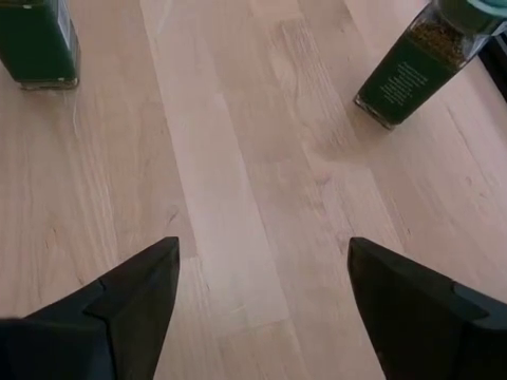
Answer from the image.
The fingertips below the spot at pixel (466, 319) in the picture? No.
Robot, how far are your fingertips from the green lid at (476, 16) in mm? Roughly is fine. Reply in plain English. From the fingertips, the distance to the green lid at (476, 16) comes to 179 millimeters.
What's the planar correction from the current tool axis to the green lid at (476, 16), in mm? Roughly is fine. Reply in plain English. Aligning the claw with the green lid at (476, 16) in gripper coordinates takes 120 millimeters to the right and 80 millimeters up.
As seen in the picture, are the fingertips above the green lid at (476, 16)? No.
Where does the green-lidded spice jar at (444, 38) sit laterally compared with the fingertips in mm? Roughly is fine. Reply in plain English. The horizontal offset in the image from the tool tip to the green-lidded spice jar at (444, 38) is 115 millimeters to the right.
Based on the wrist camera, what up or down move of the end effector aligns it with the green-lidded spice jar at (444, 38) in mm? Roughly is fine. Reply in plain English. In the gripper's frame, the green-lidded spice jar at (444, 38) sits relative to its pointing line, up or down, at 70 millimeters up.
